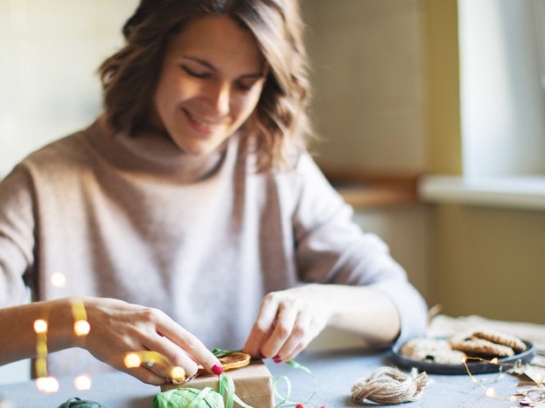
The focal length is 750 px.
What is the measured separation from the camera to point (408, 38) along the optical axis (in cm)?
216

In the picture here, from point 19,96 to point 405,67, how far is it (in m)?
1.19

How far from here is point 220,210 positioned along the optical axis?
56.0 inches

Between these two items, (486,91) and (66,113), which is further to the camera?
(66,113)

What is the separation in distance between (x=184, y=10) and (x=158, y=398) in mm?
650

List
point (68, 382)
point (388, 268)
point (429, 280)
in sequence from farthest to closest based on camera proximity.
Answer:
point (429, 280) > point (388, 268) > point (68, 382)

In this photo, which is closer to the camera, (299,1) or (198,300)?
(198,300)

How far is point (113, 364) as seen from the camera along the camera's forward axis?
93 centimetres

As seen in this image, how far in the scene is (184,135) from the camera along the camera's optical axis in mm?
1268

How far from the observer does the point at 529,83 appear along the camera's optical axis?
6.35 ft

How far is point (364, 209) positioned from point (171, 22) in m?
1.01

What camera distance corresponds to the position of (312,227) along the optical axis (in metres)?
1.44

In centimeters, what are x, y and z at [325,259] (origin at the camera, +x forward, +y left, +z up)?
(139, -10, -10)

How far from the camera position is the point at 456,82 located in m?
1.93

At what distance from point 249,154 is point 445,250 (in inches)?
30.5

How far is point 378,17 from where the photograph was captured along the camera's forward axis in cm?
230

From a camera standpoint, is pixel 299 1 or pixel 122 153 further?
pixel 299 1

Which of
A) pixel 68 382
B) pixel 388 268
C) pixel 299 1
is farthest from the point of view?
pixel 299 1

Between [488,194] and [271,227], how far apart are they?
60 cm

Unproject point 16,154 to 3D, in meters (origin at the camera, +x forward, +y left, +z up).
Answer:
(2.36, 0.81, 0.16)

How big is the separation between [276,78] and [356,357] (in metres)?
0.47

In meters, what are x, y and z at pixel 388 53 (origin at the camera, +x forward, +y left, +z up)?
(2.26, -0.34, 0.45)

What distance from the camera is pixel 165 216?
53.5 inches
